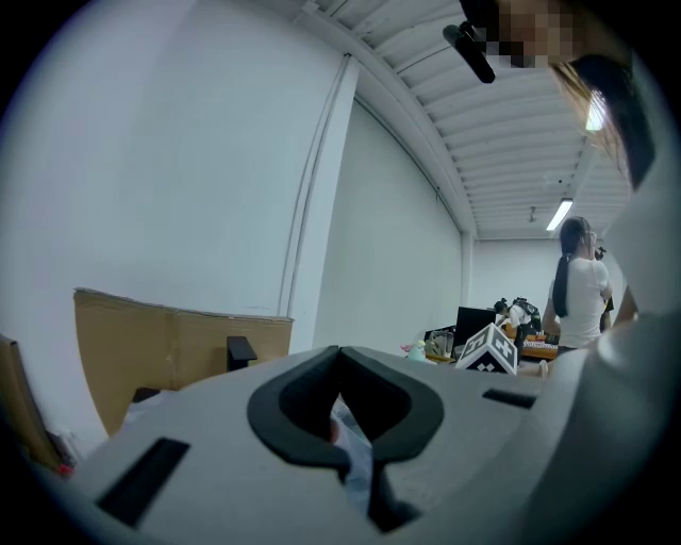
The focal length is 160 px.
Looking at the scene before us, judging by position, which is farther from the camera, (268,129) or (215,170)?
(268,129)

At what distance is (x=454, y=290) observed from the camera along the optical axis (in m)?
2.705

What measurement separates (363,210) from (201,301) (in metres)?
0.932

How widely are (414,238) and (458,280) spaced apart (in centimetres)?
236.5

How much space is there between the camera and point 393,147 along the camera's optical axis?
1.250 metres

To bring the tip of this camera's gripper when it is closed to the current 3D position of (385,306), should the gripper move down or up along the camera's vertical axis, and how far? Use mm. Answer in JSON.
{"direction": "down", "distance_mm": 222}

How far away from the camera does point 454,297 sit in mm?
2745

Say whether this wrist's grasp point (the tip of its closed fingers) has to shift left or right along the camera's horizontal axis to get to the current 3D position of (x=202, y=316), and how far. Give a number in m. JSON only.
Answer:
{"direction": "left", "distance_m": 0.333}

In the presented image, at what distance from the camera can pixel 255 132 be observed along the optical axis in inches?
15.32

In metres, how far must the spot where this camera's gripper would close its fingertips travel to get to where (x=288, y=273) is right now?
0.400

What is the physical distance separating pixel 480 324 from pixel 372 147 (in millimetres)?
1937

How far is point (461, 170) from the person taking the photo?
188.1 cm

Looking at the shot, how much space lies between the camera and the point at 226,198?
1.186 ft

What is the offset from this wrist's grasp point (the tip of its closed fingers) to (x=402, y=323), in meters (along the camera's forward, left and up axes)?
(1.229, -0.564, -0.431)

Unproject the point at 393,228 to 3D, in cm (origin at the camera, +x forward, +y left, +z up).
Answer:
(119.4, -42.4, 32.0)

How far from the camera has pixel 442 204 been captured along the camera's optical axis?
218.6 centimetres

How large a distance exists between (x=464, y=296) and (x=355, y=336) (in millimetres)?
3329

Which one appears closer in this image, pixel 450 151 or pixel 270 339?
pixel 270 339

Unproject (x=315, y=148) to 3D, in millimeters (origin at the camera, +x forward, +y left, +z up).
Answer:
(528, 90, 466)

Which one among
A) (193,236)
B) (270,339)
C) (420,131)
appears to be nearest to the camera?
(193,236)

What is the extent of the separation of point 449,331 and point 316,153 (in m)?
2.745

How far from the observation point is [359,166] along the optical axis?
946 millimetres

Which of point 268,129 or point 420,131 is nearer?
point 268,129

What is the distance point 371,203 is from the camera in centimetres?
102.5

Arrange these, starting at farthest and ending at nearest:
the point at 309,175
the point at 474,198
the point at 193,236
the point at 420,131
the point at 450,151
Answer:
the point at 474,198 > the point at 450,151 > the point at 420,131 > the point at 309,175 > the point at 193,236

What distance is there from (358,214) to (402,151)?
3.695 feet

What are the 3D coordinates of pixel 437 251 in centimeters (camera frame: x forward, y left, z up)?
(193.7, -132.3, 23.4)
